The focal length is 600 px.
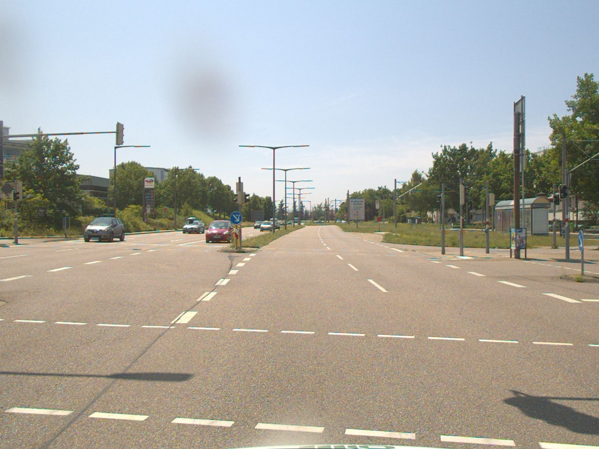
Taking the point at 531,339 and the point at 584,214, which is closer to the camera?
the point at 531,339

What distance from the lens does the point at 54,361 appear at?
670 cm

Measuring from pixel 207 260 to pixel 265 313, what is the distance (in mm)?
13452

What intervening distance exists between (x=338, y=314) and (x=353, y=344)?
2338 millimetres

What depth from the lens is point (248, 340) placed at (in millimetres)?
7831

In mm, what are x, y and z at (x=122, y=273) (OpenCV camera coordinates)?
(-5051, 1344, 17457)

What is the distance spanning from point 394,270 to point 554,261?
7.95 m

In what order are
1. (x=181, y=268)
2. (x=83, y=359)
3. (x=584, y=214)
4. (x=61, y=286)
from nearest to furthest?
(x=83, y=359) < (x=61, y=286) < (x=181, y=268) < (x=584, y=214)

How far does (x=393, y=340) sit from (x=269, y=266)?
42.6 feet

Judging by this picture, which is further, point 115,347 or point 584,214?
point 584,214

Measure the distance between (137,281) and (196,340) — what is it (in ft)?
25.9

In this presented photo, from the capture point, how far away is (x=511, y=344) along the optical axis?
7.65m

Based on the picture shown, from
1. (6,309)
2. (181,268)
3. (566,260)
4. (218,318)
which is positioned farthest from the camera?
(566,260)

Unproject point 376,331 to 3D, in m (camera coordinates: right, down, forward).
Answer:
(1.09, 1.45, 8.54)

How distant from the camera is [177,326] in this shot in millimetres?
8934

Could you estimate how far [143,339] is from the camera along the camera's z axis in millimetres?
7940

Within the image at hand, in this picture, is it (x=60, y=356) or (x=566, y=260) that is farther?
(x=566, y=260)

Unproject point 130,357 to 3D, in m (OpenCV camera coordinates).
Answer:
(-1.89, 1.42, 6.82)

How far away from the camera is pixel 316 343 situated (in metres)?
7.69

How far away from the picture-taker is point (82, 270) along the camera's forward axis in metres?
18.2

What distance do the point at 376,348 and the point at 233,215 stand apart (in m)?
23.4

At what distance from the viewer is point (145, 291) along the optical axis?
1327cm

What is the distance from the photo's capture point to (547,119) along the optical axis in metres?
62.8
